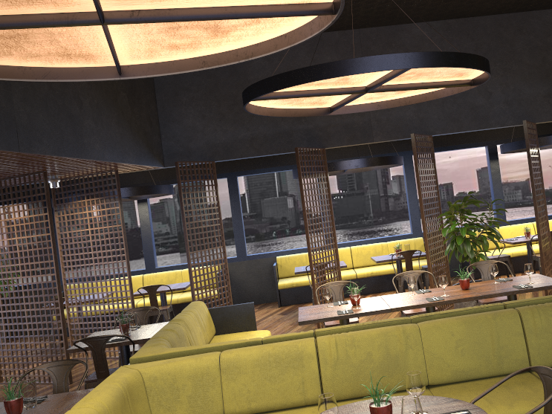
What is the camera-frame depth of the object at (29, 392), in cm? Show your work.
Edges: (26, 379), (31, 407)
Actual size across the view: about 18.9 cm
Size in the image = sqrt((31 - 26)^2 + (407 - 379)^2) = 28 px
Focal length: about 660 px
Depth = focal length * actual size / size in the image = 660 * 18.9 / 28 = 445.5 cm
